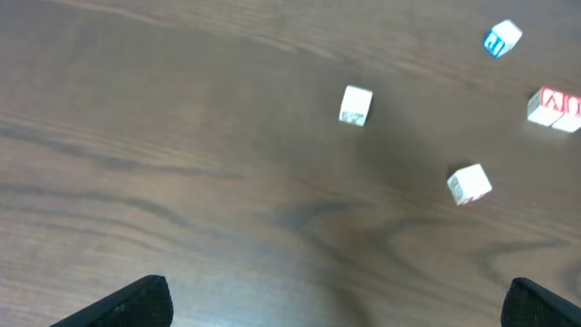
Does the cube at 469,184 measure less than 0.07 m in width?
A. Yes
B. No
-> A. Yes
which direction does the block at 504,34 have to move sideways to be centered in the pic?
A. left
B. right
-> A. left
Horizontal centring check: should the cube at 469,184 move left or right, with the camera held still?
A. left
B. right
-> A. left
